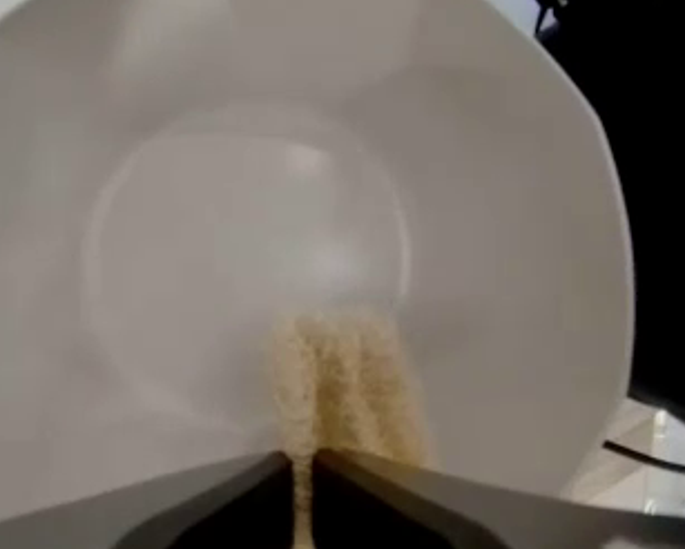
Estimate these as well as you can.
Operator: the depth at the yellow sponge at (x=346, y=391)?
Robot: 4.4in.
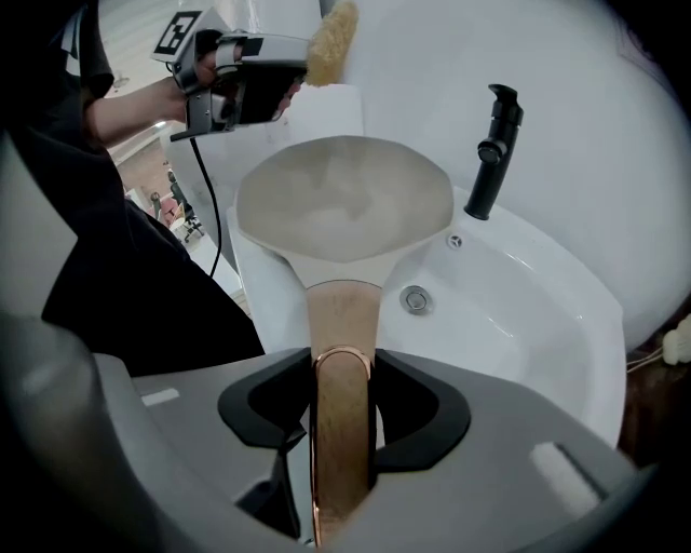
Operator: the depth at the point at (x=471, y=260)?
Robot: 8.6in.
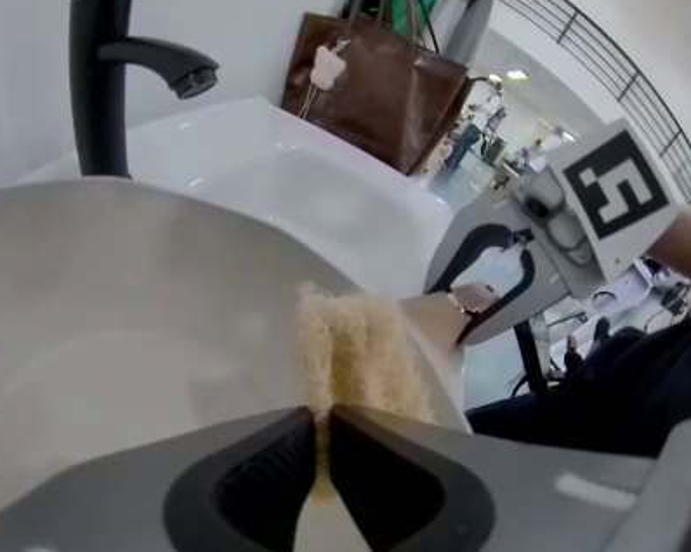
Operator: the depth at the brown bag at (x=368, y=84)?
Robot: 18.3in.
